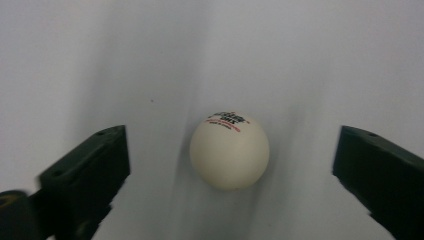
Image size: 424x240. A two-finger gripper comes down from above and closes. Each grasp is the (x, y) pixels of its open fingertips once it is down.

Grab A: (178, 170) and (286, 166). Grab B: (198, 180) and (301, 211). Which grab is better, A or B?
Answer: A

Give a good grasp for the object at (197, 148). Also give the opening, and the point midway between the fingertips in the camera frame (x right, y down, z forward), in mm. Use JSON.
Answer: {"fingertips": [[180, 131], [283, 158]], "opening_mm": 61, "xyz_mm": [11, 14, 126]}

